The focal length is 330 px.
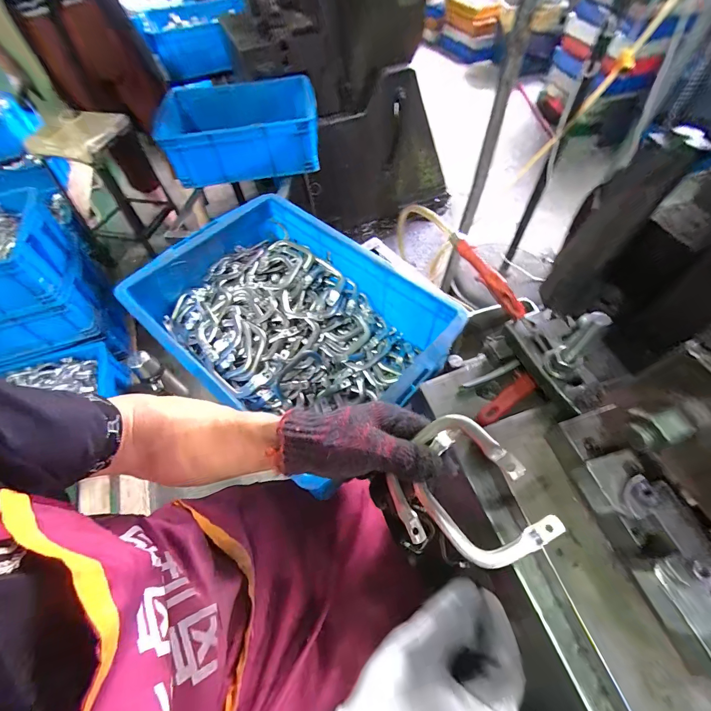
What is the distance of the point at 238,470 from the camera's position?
0.34 meters

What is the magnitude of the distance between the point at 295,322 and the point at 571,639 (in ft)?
1.75

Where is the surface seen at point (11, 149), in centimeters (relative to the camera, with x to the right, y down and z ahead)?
(-175.9, -105.3, 171.1)

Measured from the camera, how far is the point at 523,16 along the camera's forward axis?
26.62 inches

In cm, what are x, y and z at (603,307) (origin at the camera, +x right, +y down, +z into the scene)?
(37.6, -7.3, 50.8)

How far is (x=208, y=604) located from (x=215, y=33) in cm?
193.8

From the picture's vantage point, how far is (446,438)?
296mm

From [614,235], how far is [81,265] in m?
1.52

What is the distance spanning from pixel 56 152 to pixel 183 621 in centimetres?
177.7

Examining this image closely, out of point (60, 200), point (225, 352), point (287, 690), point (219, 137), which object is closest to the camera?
point (287, 690)

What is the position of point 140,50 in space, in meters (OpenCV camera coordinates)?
(-0.905, -1.285, 1.410)

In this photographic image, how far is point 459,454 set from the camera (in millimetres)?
402

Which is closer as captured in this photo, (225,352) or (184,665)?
(184,665)

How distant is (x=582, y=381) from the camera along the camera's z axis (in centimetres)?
37.4

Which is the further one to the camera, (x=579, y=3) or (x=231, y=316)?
(x=579, y=3)

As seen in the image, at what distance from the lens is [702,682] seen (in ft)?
0.85

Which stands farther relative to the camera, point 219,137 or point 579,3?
point 579,3

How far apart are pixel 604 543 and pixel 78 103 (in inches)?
92.77

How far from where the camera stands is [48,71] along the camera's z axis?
1.44m

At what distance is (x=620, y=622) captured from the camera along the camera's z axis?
292 mm

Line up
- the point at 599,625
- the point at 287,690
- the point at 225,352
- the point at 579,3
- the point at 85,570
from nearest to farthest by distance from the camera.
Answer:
the point at 85,570
the point at 599,625
the point at 287,690
the point at 225,352
the point at 579,3

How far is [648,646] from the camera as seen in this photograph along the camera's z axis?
0.914ft

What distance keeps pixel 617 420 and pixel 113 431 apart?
0.49 meters
